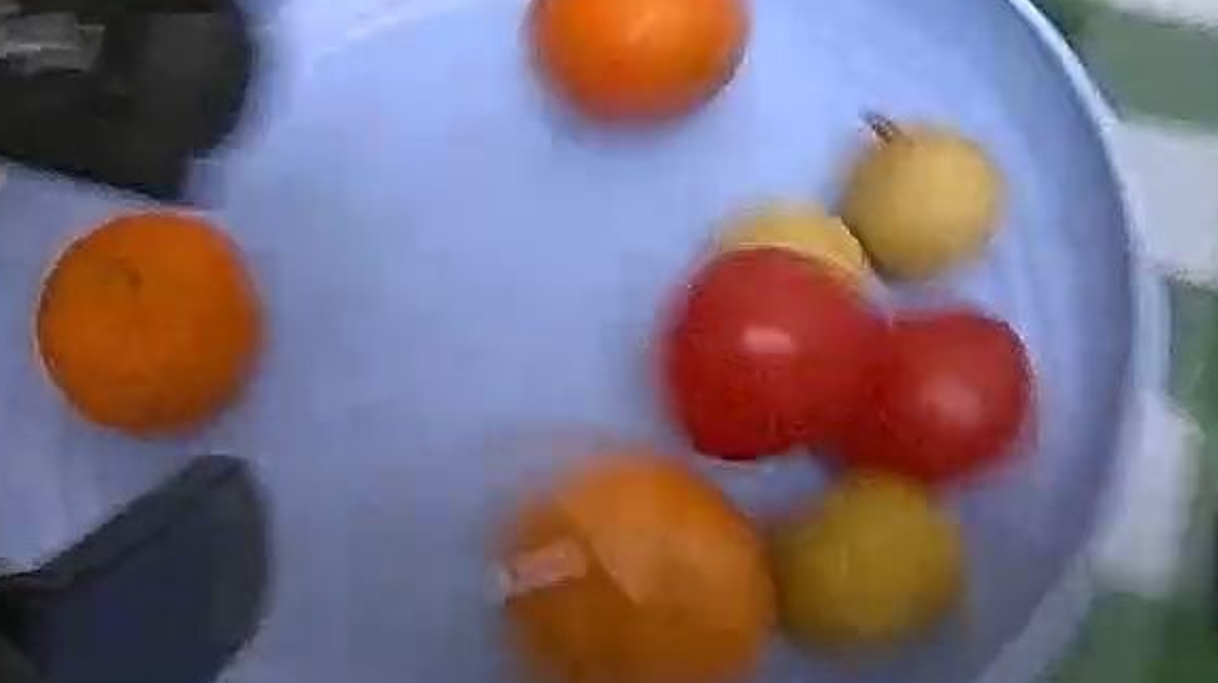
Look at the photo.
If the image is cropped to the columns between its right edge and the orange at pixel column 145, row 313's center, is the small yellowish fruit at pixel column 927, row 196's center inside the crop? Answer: yes
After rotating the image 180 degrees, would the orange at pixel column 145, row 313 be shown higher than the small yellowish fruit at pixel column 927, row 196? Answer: yes
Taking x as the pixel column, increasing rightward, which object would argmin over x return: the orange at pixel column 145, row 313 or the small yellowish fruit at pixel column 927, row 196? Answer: the orange
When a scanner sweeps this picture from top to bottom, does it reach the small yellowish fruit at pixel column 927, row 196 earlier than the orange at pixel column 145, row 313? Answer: yes
